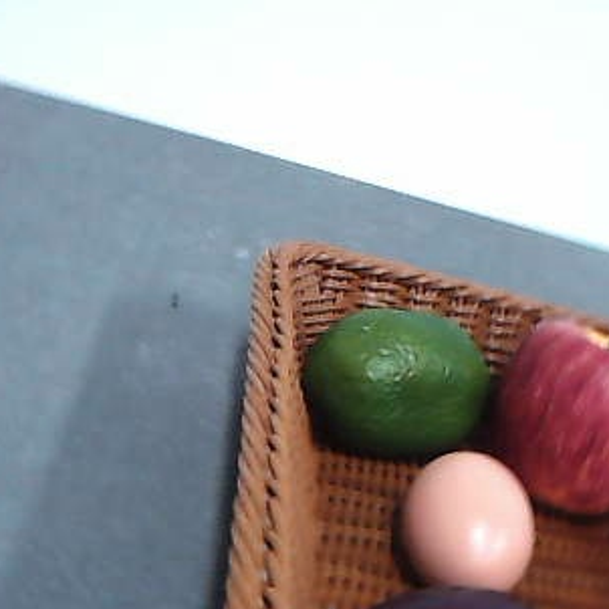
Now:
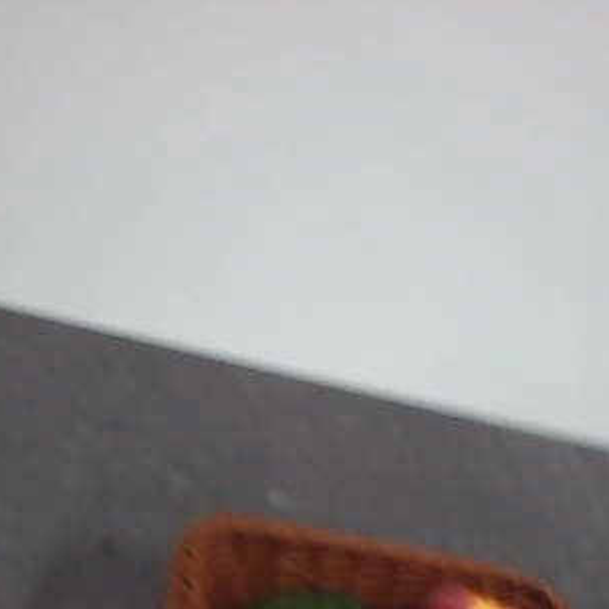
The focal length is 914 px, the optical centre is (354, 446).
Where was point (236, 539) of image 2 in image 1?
[320, 265]
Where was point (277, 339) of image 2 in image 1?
[339, 140]
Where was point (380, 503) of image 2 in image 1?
hidden
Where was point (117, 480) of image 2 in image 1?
[180, 248]
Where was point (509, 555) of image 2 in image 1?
hidden
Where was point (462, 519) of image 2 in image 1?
hidden
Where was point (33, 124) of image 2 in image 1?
out of view
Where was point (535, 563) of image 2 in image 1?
out of view
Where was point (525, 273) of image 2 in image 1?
out of view
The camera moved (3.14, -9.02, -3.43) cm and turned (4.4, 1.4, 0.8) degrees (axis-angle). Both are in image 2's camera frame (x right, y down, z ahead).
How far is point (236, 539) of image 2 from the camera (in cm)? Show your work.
In image 1: (320, 265)
Lens distortion: small
With the camera's turn undone = (320, 265) rotated by (-4.4, -1.4, -0.8) degrees = (296, 337)
Parallax in y = 337 − 539 = -202 px
Pixels from centre = 337 − 446 = -109 px
Depth = (focal length × move down − pixels from centre × move ahead) ÷ parallax = (914 × (-9.02) − (-109) × (-3.43)) ÷ (-202) = (-8244.28 − 373.87) ÷ (-202) = -8618.15 ÷ (-202) = 42.7 cm
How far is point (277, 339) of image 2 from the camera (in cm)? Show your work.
In image 1: (339, 140)
Lens distortion: small
With the camera's turn undone = (339, 140) rotated by (-4.4, -1.4, -0.8) degrees = (314, 216)
Parallax in y = 216 − 339 = -123 px
Pixels from centre = 216 − 446 = -230 px
Depth = (focal length × move down − pixels from centre × move ahead) ÷ parallax = (914 × (-9.02) − (-230) × (-3.43)) ÷ (-123) = (-8244.28 − 788.9) ÷ (-123) = -9033.18 ÷ (-123) = 73.4 cm
